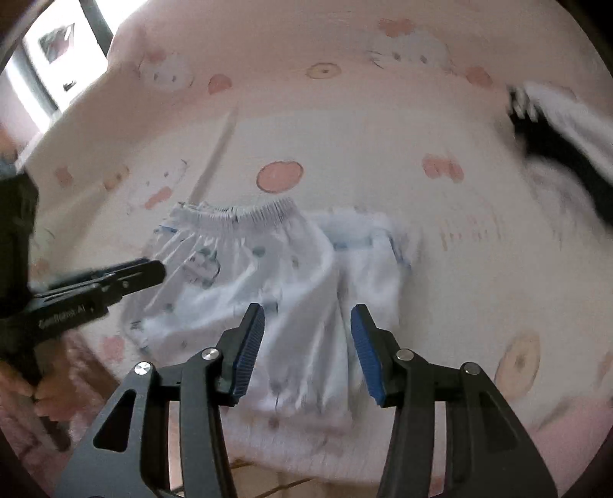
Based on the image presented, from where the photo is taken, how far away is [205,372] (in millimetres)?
67

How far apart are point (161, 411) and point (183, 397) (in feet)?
0.052

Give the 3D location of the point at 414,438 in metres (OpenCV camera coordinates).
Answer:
(0.028, 0.047, 0.042)

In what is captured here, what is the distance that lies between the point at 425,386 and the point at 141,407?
90 mm

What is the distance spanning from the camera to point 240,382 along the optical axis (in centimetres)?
7.1

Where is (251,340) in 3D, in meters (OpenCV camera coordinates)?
(-0.022, 0.035, 0.092)

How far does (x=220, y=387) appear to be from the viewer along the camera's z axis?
2.54 inches

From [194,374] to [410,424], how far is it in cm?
6.8

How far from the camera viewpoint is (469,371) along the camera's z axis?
6.2 cm

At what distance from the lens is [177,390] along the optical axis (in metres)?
0.062

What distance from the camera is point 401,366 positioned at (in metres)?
0.070

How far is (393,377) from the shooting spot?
0.070 m

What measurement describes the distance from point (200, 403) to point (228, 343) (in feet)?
0.106

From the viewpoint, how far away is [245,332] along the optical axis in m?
0.091
